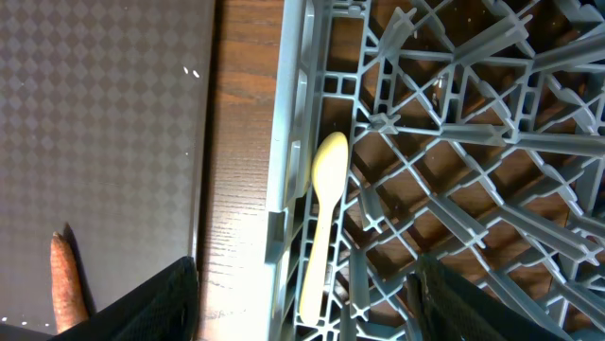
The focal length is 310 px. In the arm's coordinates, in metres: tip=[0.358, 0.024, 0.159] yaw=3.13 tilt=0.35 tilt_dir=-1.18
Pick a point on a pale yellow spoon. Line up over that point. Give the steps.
Pale yellow spoon: pixel (331, 161)
Spot straight below the gripper: (326, 198)
Error right in the image ~ 0.003 m
Error up in the image ~ 0.027 m
Image right, in the arm's axes = (cos(yaw), sin(yaw)) = (cos(3.13), sin(3.13)) = (-1.000, 0.012)
Image up, in the arm's axes = (-sin(yaw), cos(yaw)) = (-0.012, -1.000)
Move = error right * image right + error up * image up = 0.003 * (-1.000, 0.012) + 0.027 * (-0.012, -1.000) = (-0.003, -0.027) m
New position = tip + move = (0.358, 0.024) + (-0.003, -0.027) = (0.355, -0.003) m
Length of the move = sqrt((-0.003)**2 + (-0.027)**2) = 0.027 m
Lined up before moving (within 0.02 m)? 0.027 >= 0.02, so no
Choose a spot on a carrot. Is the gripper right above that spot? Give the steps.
Carrot: pixel (70, 313)
Spot straight below the gripper: (326, 198)
Error right in the image ~ -0.251 m
Error up in the image ~ -0.128 m
Image right, in the arm's axes = (cos(yaw), sin(yaw)) = (cos(3.13), sin(3.13)) = (-1.000, 0.012)
Image up, in the arm's axes = (-sin(yaw), cos(yaw)) = (-0.012, -1.000)
Move = error right * image right + error up * image up = -0.251 * (-1.000, 0.012) + (-0.128) * (-0.012, -1.000) = (0.253, 0.125) m
New position = tip + move = (0.358, 0.024) + (0.253, 0.125) = (0.611, 0.149) m
Length of the move = sqrt(0.253**2 + 0.125**2) = 0.282 m
Lined up (within 0.02 m)? 0.282 >= 0.02, so no
